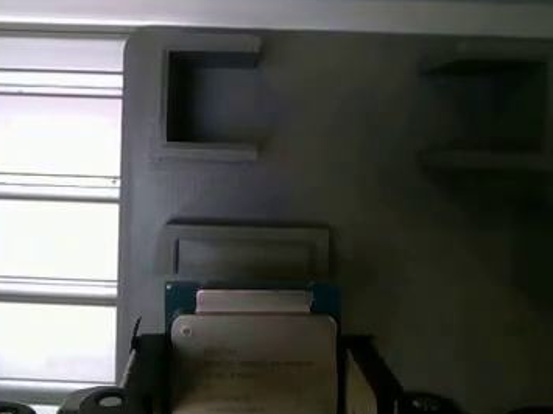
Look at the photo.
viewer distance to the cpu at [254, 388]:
15.8 cm
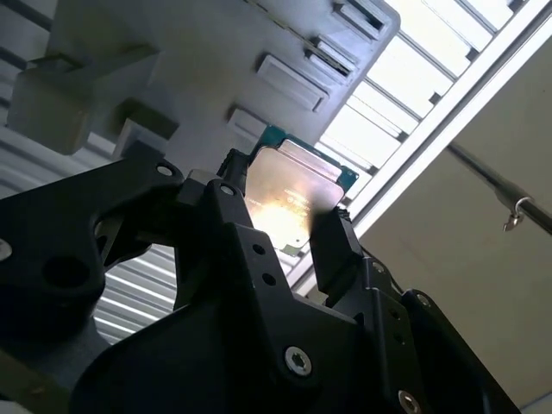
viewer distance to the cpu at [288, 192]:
13.9 cm
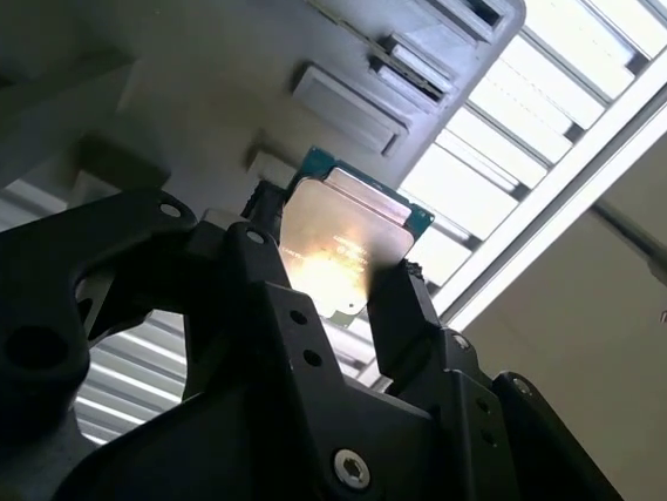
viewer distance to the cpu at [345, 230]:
13.9 cm
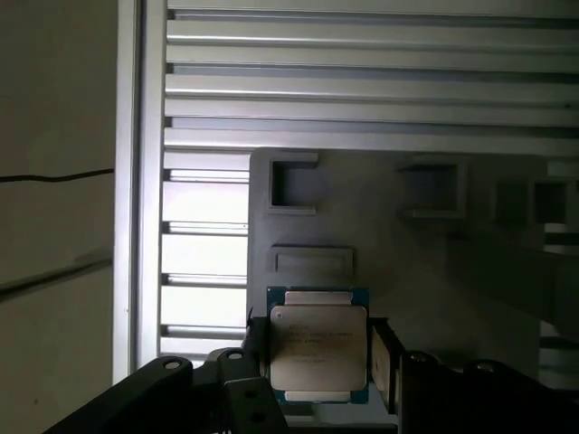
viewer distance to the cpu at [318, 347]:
15.5 cm
